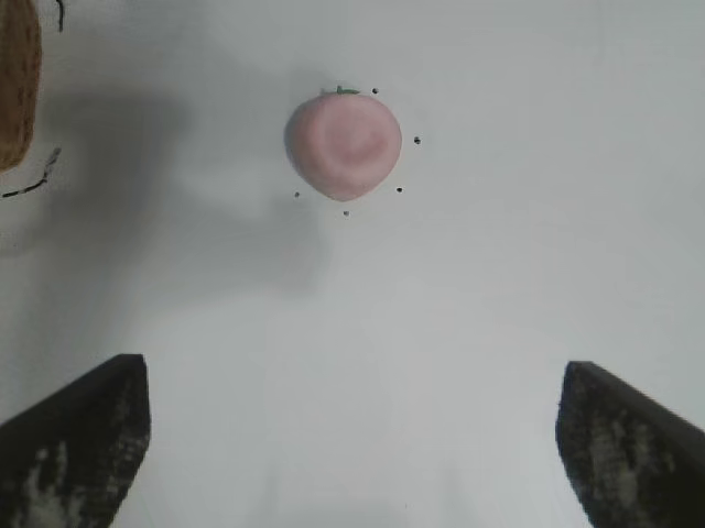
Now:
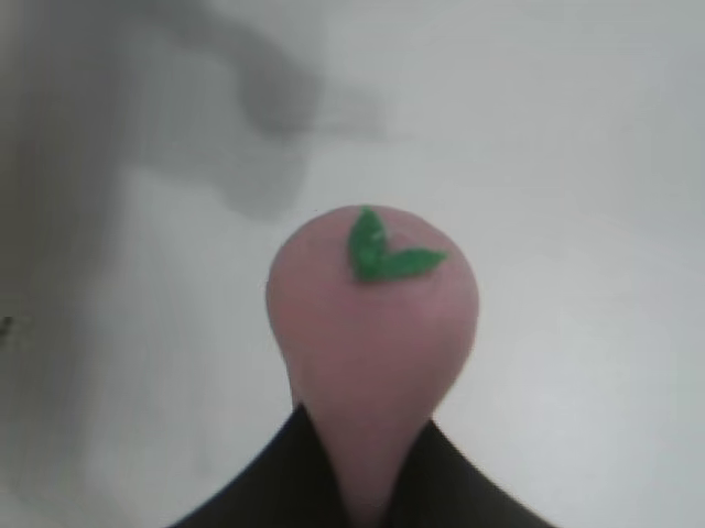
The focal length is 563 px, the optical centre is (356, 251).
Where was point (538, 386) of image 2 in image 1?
[488, 171]
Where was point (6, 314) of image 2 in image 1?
[43, 150]
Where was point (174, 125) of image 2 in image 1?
out of view
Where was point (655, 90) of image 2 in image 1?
out of view
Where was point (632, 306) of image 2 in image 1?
[555, 99]
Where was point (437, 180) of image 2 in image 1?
[392, 16]
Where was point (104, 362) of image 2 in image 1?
[125, 184]
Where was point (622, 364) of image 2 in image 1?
[554, 147]
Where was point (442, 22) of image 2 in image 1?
out of view
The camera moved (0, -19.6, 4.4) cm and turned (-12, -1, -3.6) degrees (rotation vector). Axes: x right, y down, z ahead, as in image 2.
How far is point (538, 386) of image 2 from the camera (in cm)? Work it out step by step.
In image 1: (488, 171)
Lens distortion: small
Corrected for the turn = (488, 171) rotated by (12, 1, 3.6) degrees = (515, 54)
Disparity in y = 54 - 386 = -332 px
Pixels from centre = 54 - 251 = -197 px
Depth = (focal length * move down - pixels from centre * move ahead) / disparity = (563 * (-19.6) - (-197) * 4.4) / (-332) = (-11034.8 - (-866.8)) / (-332) = -10168 / (-332) = 30.6 cm
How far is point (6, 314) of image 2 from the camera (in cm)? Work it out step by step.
In image 1: (43, 150)
Lens distortion: small
Corrected for the turn = (43, 150) rotated by (12, 1, 3.6) degrees = (47, 2)
Disparity in y = 2 - 314 = -312 px
Pixels from centre = 2 - 251 = -249 px
Depth = (focal length * move down - pixels from centre * move ahead) / disparity = (563 * (-19.6) - (-249) * 4.4) / (-312) = (-11034.8 - (-1095.6)) / (-312) = -9939.2 / (-312) = 31.9 cm
